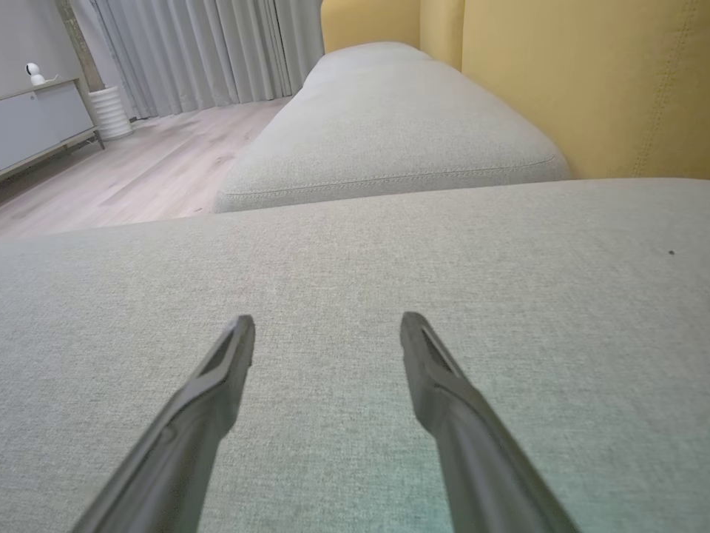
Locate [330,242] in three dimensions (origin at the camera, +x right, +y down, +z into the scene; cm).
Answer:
(-2.0, -1.9, 29.2)

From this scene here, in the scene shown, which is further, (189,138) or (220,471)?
(189,138)

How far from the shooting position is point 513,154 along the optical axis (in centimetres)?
54.4

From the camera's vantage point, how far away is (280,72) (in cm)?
333.0

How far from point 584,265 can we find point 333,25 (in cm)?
272.6

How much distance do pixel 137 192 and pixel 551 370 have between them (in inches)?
75.88

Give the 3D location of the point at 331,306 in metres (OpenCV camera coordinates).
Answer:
(-0.014, 0.024, 0.222)

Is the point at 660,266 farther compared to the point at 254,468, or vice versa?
the point at 660,266

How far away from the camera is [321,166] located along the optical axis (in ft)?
1.860

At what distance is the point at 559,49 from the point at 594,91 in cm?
14.4

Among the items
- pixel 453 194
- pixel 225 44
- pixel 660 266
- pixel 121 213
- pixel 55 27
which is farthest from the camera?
pixel 225 44

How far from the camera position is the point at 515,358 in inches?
7.16

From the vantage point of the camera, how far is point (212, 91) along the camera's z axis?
11.165 feet

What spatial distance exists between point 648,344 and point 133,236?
0.419 meters

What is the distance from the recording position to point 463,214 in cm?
32.1

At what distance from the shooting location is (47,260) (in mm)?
335

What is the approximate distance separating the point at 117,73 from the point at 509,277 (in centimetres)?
419.9

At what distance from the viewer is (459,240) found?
0.278 m

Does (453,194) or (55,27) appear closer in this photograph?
(453,194)

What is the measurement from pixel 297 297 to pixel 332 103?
0.727 metres

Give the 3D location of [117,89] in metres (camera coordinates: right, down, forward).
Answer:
(-1.864, -1.397, 2.783)

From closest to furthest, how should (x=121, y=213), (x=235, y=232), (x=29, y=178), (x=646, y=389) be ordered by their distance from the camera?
1. (x=646, y=389)
2. (x=235, y=232)
3. (x=121, y=213)
4. (x=29, y=178)

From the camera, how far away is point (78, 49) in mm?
2637
